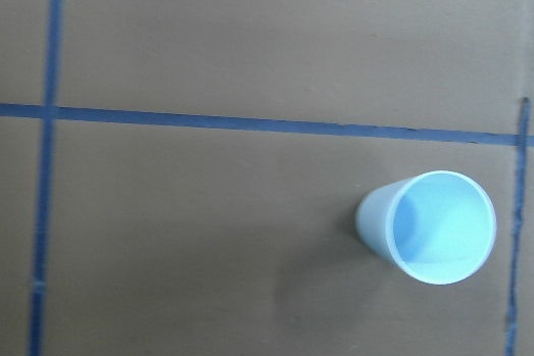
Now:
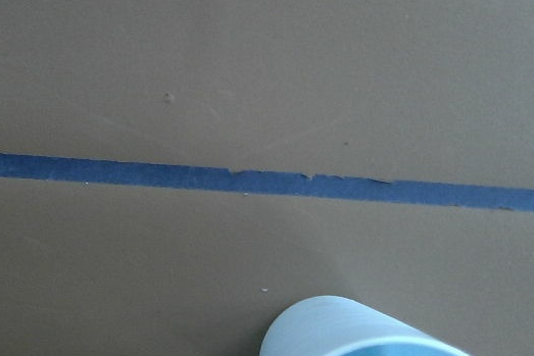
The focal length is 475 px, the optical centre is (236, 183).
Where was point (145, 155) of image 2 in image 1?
[298, 117]
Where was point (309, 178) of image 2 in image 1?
[378, 127]
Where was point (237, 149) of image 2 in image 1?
[343, 114]
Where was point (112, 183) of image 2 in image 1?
[282, 131]
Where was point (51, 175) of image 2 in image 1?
[251, 127]
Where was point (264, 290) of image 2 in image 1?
[357, 185]
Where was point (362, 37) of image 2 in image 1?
[403, 58]
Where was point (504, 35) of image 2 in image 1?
[470, 57]
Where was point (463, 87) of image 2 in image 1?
[450, 82]
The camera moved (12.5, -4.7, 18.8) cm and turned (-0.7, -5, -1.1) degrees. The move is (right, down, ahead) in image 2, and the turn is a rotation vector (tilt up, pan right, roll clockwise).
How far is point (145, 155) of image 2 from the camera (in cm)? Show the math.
In image 1: (298, 117)
Lens distortion: small
Corrected for the turn = (298, 117) rotated by (0.7, 5, 1.1) degrees = (342, 112)
Shift in x = 342 - 145 = 197 px
Pixels from centre = 342 - 236 = 106 px
Depth = (focal length × move right - pixels from centre × move ahead) / shift = (475 × 12.5 - 106 × 18.8) / 197 = (5937.5 - 1992.8) / 197 = 3944.7 / 197 = 20.0 cm
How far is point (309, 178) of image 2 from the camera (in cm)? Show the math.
In image 1: (378, 127)
Lens distortion: small
Corrected for the turn = (378, 127) rotated by (0.7, 5, 1.1) degrees = (426, 123)
Shift in x = 426 - 309 = 117 px
Pixels from centre = 426 - 236 = 190 px
Depth = (focal length × move right - pixels from centre × move ahead) / shift = (475 × 12.5 - 190 × 18.8) / 117 = (5937.5 - 3572) / 117 = 2365.5 / 117 = 20.2 cm
